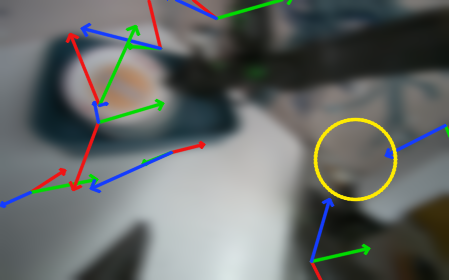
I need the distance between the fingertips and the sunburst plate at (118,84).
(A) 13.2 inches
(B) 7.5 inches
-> (A)
